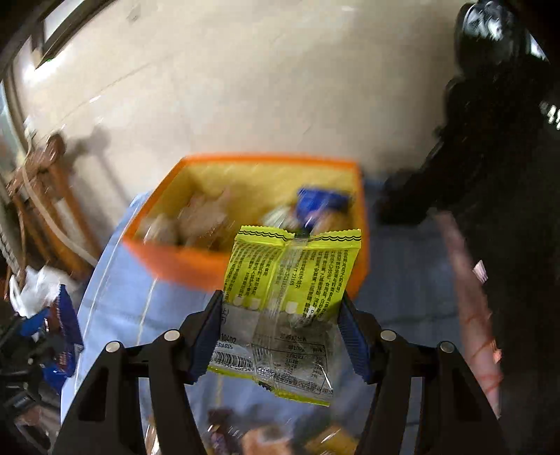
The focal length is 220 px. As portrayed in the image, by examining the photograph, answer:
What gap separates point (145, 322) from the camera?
11.06 inches

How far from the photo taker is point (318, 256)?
0.358 feet

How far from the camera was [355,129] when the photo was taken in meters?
0.373

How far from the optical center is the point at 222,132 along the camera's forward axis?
0.401 m

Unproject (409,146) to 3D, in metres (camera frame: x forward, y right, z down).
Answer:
(0.375, 0.271, -0.192)

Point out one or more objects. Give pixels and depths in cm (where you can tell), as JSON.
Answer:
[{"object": "blue packet", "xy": [320, 202], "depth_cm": 36.9}, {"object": "white plastic bag", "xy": [39, 284]}]

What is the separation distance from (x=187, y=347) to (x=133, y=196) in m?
0.667

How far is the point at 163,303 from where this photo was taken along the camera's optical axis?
302mm

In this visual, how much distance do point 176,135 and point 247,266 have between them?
0.436 meters

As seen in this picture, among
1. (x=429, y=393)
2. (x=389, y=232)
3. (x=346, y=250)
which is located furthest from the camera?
(x=389, y=232)

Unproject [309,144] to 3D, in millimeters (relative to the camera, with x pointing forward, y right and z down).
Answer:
(410, 54, -187)

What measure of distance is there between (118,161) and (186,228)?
36.3 cm

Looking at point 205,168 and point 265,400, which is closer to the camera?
point 265,400

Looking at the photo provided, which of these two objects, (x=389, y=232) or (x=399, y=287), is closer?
(x=399, y=287)

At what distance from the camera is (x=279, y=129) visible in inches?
15.43

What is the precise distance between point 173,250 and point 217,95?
301 mm

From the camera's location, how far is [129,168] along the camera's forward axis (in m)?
0.468

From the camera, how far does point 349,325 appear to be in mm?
88
